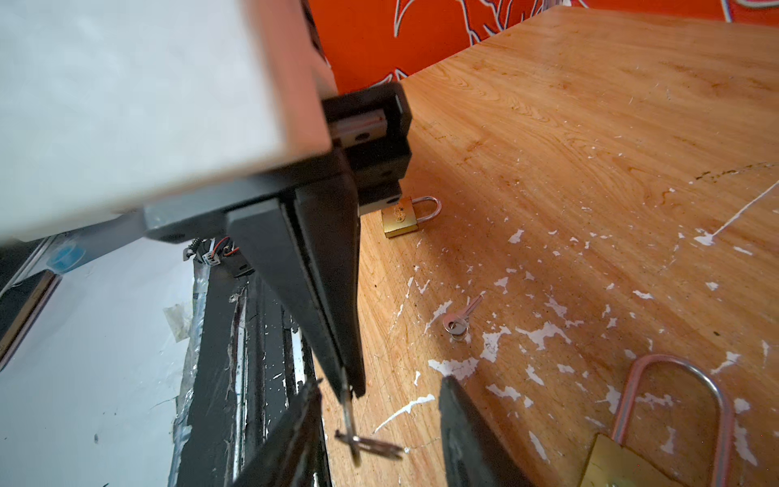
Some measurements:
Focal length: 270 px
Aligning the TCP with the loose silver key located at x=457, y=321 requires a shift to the right.
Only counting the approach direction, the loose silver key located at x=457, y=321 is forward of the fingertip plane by 12 centimetres.
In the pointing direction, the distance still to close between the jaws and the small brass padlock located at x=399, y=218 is 23 centimetres.
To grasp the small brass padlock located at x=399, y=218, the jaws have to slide right.
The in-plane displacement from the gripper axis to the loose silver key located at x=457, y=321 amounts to 7 centimetres right and 8 centimetres down.
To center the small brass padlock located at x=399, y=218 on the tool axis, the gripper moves 3 centimetres right and 4 centimetres down.
